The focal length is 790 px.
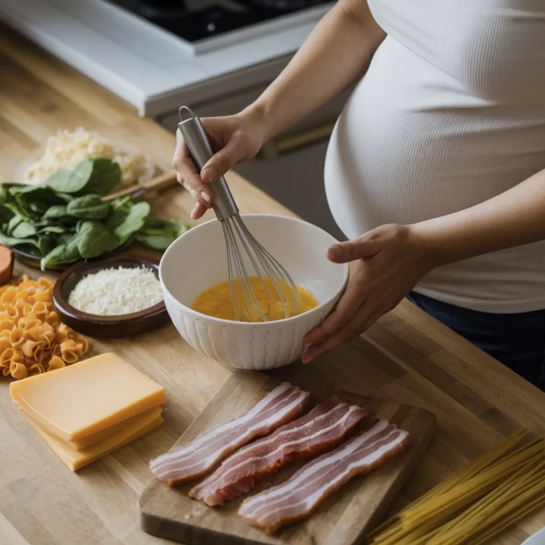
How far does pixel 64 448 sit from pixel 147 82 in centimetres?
99

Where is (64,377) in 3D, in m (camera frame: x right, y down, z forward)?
(-0.26, 0.13, 1.00)

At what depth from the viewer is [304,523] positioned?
0.85 meters

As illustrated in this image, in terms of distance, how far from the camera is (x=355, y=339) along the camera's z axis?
3.72 ft

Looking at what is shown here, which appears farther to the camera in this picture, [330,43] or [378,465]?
[330,43]

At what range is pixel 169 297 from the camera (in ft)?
3.26

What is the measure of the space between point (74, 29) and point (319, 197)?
2.44ft

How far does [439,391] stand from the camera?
3.44 ft

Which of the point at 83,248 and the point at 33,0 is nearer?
the point at 83,248

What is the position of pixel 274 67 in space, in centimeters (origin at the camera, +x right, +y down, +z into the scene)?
(1, -48, 185)

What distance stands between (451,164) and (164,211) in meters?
0.54

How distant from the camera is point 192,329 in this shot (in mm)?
992

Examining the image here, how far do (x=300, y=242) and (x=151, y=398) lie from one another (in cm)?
35

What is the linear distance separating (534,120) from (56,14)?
1.38 meters

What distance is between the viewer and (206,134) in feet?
3.56

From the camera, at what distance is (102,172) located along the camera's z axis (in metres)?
1.37

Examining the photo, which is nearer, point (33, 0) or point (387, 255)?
point (387, 255)

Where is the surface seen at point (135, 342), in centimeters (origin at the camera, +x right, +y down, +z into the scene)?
(-19, 10, 112)

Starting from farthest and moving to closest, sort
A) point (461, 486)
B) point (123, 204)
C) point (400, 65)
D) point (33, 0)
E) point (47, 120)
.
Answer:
point (33, 0) > point (47, 120) > point (123, 204) > point (400, 65) > point (461, 486)

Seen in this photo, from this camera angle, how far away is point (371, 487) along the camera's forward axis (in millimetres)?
881

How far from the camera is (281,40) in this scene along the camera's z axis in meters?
1.91

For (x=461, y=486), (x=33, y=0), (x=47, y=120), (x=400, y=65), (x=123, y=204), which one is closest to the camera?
(x=461, y=486)

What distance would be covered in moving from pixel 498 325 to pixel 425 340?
5.0 inches
